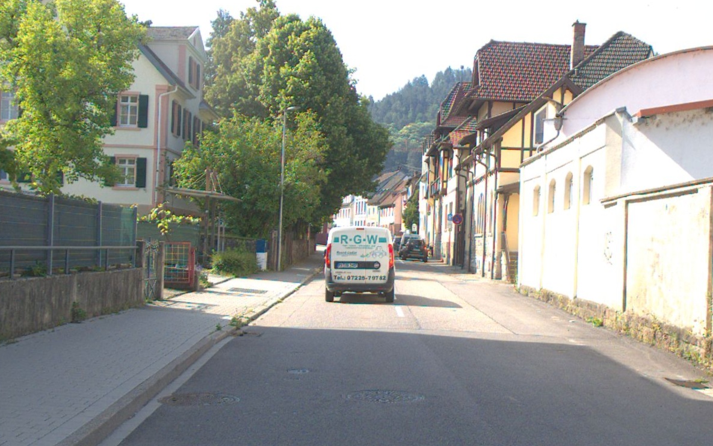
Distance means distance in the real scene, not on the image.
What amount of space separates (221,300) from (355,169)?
3239 cm

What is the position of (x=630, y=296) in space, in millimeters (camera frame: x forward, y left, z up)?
(17476, -4990, -1266)

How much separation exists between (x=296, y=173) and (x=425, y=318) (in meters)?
21.7

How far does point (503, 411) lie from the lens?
900 centimetres

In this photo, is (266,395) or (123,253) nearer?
(266,395)

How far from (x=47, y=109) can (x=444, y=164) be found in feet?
114

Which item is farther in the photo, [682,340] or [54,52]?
[54,52]

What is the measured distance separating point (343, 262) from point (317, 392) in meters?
13.8

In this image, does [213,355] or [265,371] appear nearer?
[265,371]

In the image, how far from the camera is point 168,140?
2123 inches

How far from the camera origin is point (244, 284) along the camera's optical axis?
29.3 metres

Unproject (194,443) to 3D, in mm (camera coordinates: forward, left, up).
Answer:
(7442, 1242, -1606)

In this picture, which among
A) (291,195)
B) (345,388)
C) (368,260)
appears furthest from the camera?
(291,195)

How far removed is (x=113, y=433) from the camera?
7.74 metres

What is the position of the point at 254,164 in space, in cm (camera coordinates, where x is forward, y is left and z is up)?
(4092, 428, 235)

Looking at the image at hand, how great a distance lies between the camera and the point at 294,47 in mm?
55078

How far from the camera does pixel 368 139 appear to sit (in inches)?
2217

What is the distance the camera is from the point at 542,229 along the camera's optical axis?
2707cm

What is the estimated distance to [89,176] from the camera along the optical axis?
4365cm

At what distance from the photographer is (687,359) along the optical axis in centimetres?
1381

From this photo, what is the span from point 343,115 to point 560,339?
132 feet

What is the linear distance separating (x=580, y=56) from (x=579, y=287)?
1024 inches

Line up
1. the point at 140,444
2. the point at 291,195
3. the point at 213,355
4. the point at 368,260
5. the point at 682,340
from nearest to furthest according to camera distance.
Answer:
1. the point at 140,444
2. the point at 213,355
3. the point at 682,340
4. the point at 368,260
5. the point at 291,195
